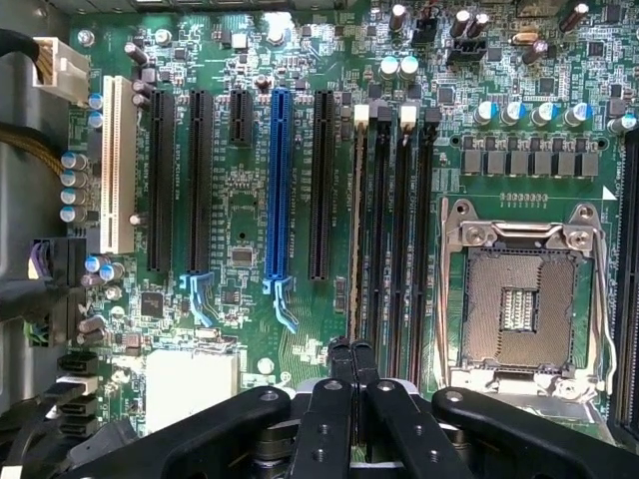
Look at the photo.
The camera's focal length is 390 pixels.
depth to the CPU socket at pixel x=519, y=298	18 cm
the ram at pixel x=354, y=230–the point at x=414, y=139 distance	5 cm
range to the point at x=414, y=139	19 cm
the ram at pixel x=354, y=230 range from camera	19 cm
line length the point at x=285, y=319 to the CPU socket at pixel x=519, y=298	11 cm
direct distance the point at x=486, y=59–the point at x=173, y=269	18 cm
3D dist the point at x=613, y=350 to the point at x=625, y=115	11 cm
